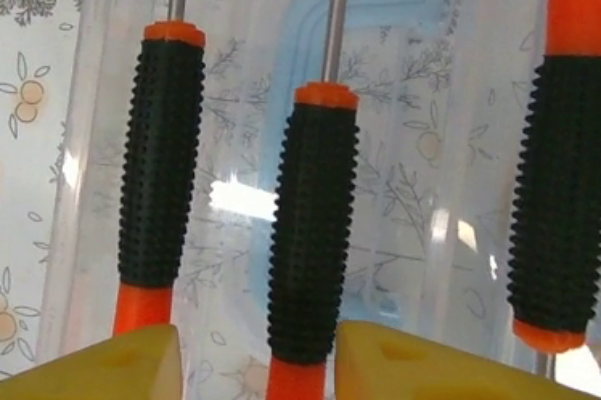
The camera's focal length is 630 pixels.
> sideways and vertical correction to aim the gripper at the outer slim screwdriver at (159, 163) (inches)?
left 0.7; up 0.7
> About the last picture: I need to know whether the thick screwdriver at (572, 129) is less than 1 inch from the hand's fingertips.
no
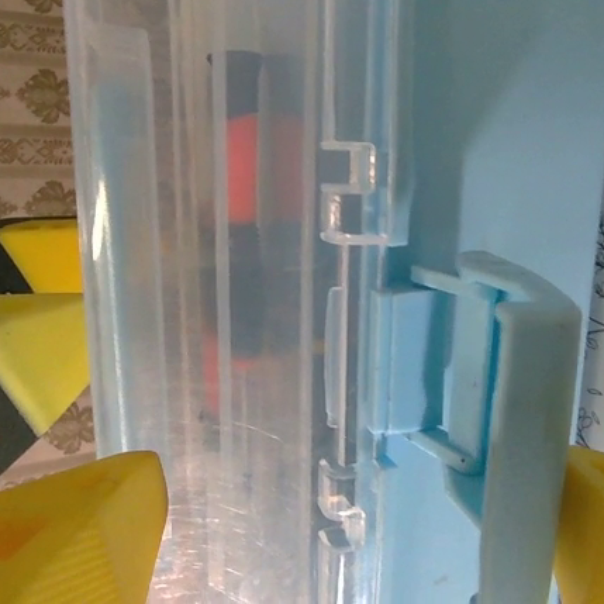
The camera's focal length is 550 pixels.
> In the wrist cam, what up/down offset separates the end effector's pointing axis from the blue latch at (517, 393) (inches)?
up 1.0
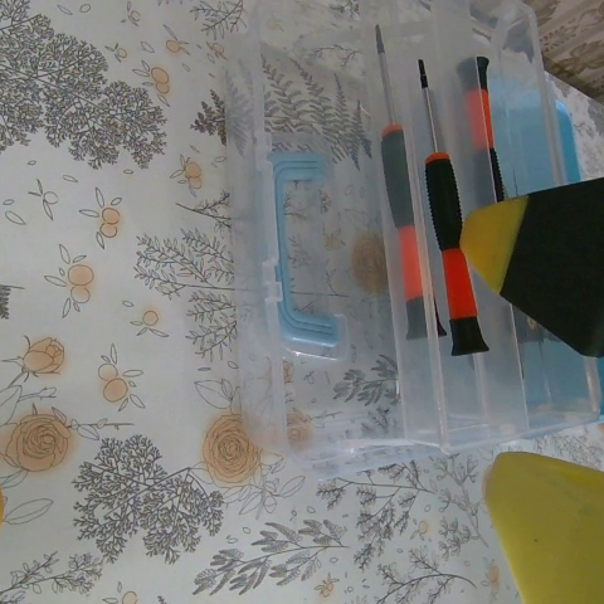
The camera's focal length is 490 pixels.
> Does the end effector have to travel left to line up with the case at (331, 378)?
no
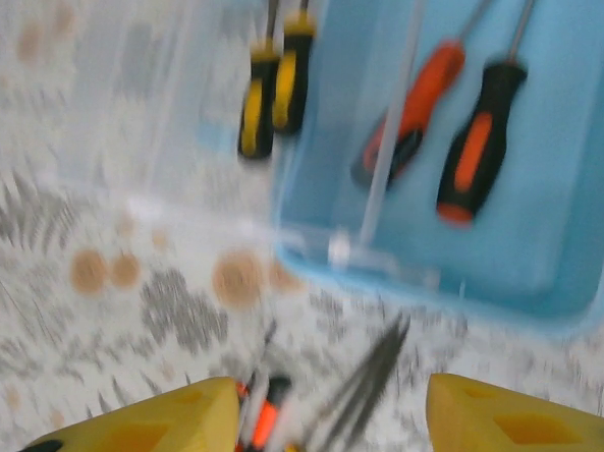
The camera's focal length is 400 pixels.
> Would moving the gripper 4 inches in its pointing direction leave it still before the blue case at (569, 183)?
yes
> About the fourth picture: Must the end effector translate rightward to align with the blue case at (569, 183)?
yes
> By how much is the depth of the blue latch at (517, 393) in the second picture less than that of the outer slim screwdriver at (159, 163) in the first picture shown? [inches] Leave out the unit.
1.4
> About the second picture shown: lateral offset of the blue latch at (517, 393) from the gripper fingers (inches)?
right 0.9
